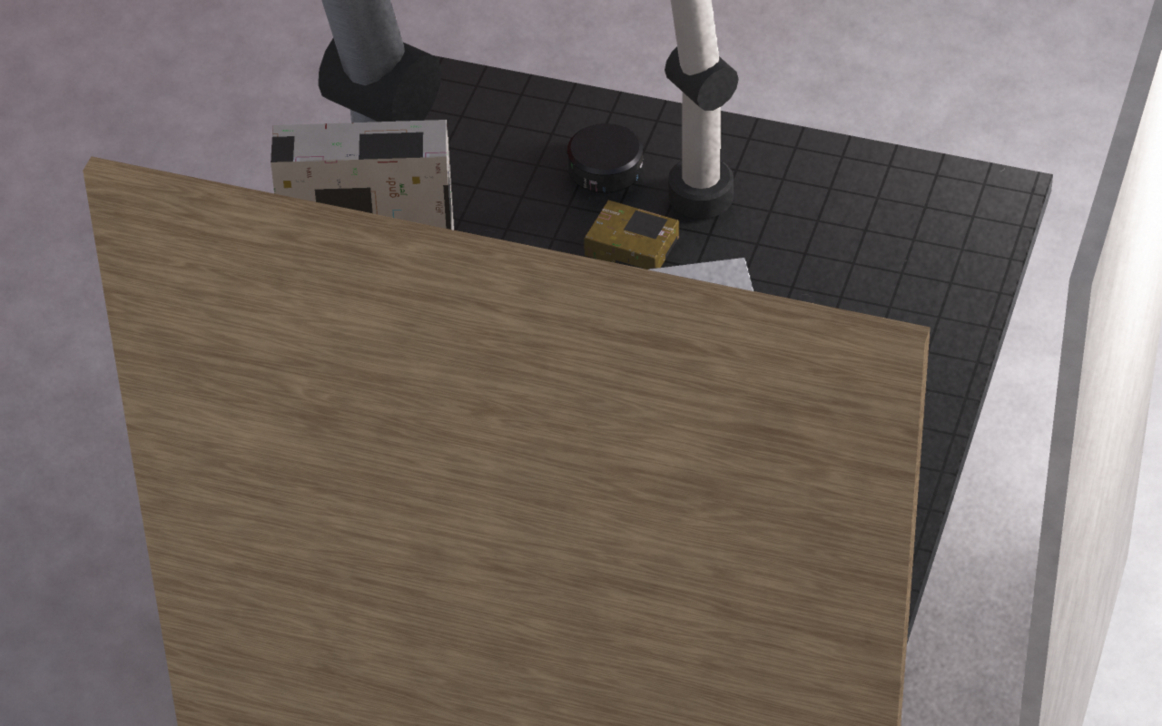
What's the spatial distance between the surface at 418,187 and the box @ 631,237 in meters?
Straight line: 0.4 m.
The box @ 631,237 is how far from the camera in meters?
The depth is 3.8 m.
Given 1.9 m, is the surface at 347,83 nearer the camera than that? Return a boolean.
False
